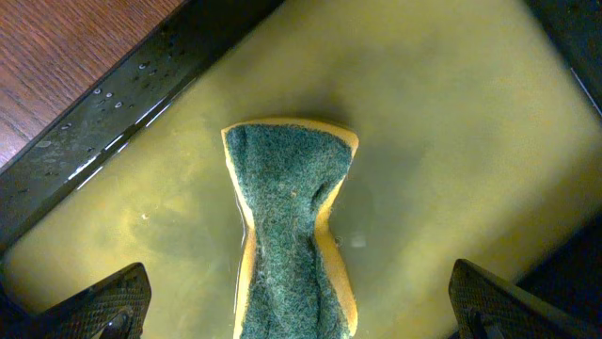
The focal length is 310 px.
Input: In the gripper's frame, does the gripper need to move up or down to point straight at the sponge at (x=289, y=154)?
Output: Up
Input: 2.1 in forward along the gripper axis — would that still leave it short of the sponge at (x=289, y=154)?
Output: No
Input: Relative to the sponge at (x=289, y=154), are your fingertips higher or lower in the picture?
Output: Lower
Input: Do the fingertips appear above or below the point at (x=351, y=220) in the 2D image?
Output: Below
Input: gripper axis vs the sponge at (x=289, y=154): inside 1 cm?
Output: No
